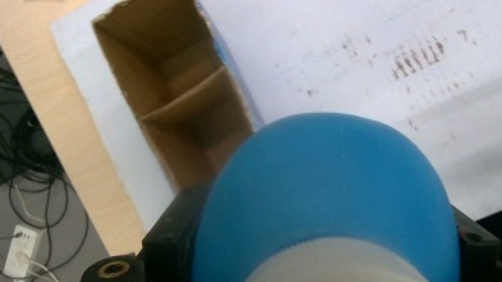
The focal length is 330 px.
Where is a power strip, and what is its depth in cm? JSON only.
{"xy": [25, 240], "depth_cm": 123.4}
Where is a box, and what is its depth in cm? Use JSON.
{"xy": [153, 34], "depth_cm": 39.0}
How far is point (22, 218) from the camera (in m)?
1.22
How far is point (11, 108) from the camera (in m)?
1.14
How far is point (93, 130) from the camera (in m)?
0.50
